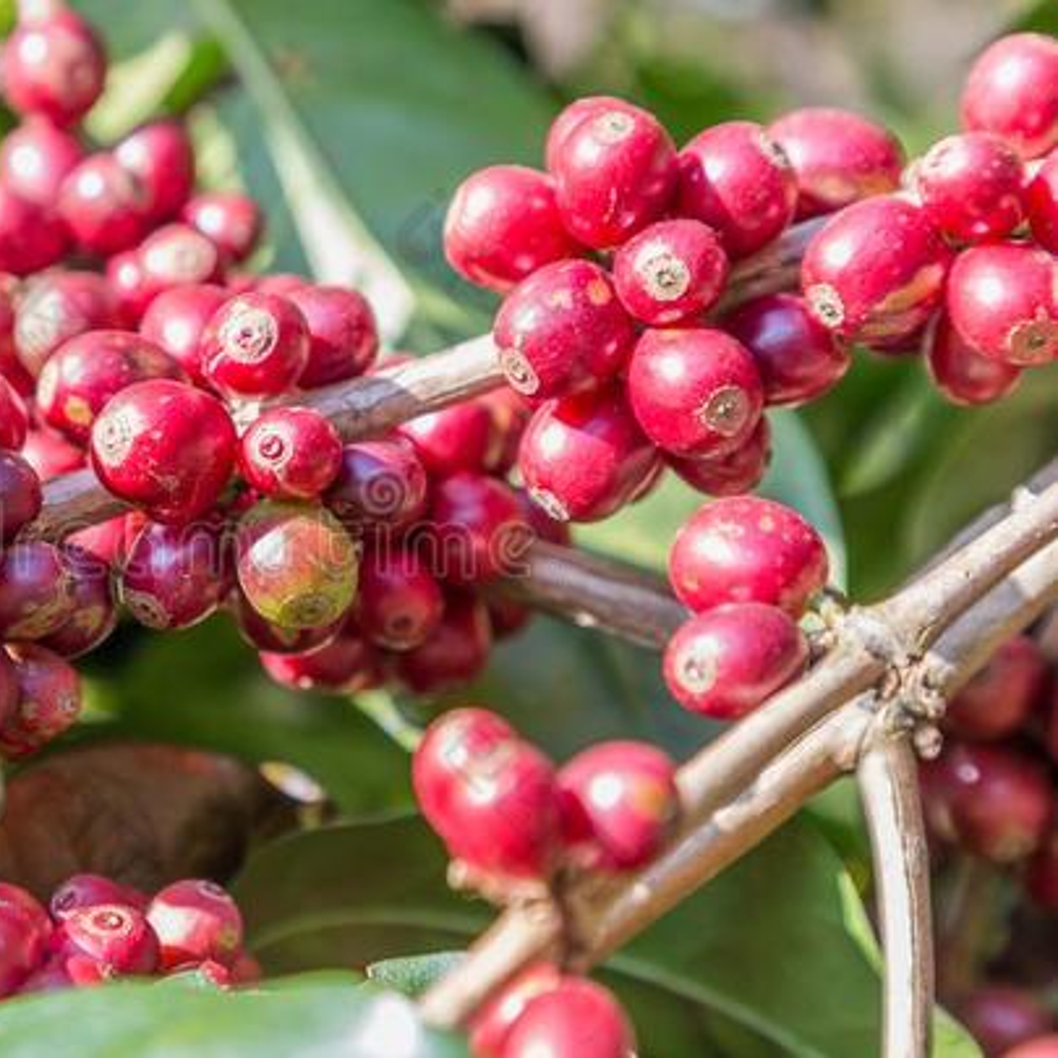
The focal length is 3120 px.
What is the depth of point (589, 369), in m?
0.296
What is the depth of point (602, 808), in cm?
25.8
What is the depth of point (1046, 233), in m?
0.296
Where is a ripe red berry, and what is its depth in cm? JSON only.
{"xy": [876, 270], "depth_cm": 29.4}
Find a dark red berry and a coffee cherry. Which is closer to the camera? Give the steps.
Dark red berry: at (748, 557), depth ≈ 29.2 cm
Coffee cherry: at (487, 795), depth ≈ 25.4 cm
Depths: 25.4 < 29.2
Closer to the camera: coffee cherry
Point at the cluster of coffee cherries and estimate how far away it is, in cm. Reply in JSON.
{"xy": [740, 604], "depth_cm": 28.8}
